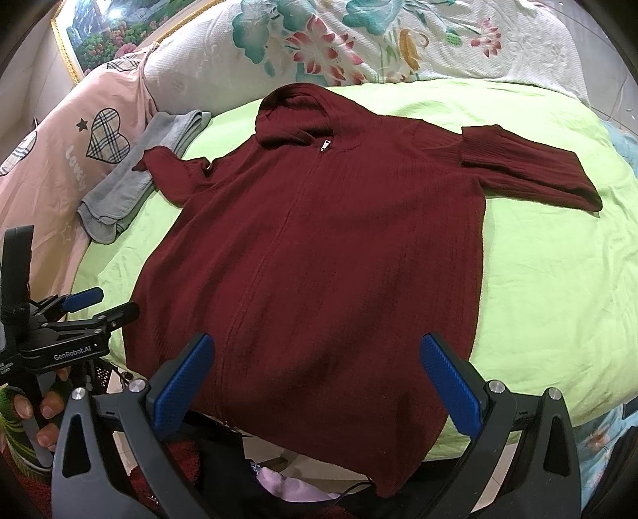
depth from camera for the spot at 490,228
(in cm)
19.5 cm.
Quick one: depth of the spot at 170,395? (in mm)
64 mm.
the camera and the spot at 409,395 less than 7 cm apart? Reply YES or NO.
NO.
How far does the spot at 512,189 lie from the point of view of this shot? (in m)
0.204 m.
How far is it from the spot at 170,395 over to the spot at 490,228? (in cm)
27.0 cm.
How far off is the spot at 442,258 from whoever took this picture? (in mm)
182 mm.
